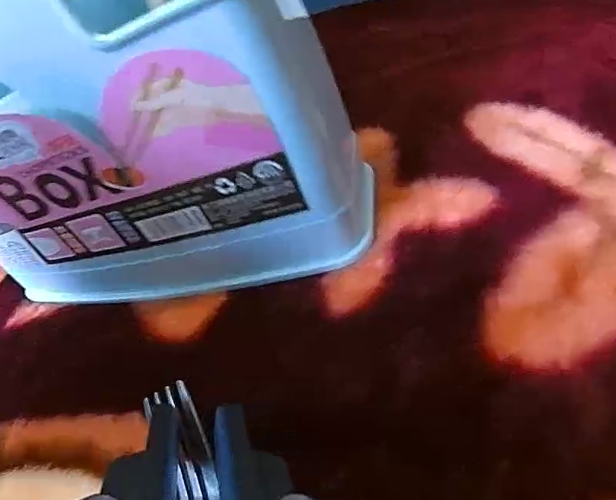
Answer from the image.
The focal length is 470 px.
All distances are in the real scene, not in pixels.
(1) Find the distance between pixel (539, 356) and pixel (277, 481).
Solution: It comes to 8.0 cm.
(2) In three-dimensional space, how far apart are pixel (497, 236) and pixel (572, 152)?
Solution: Just about 6.0 cm.
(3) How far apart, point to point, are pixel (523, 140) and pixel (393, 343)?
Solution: Somewhere around 11.1 cm.
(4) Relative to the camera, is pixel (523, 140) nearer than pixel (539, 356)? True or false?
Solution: false
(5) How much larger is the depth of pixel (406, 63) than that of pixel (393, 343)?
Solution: 11.8 cm, approximately.
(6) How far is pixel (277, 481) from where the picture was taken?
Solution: About 8.7 cm from the camera.
